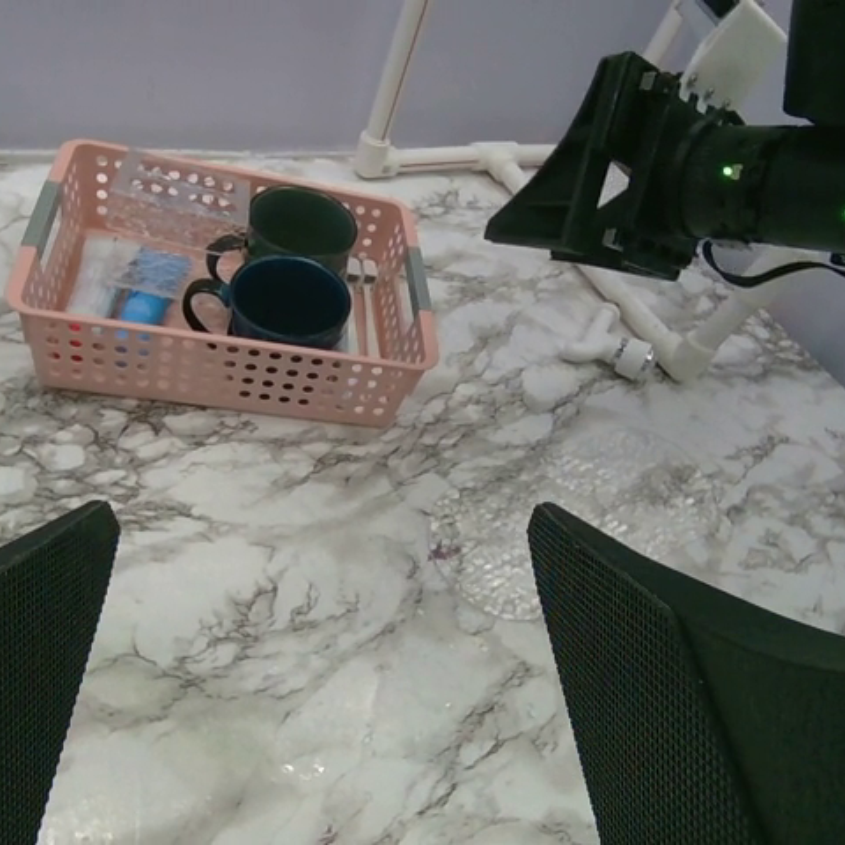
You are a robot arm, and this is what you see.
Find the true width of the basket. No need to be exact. I'd say 12 inches.
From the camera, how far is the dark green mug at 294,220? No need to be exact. The camera is 23 inches from the dark green mug at 294,220.
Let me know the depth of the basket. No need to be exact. Its depth is about 19 inches.
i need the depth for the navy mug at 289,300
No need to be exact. 21 inches or so.
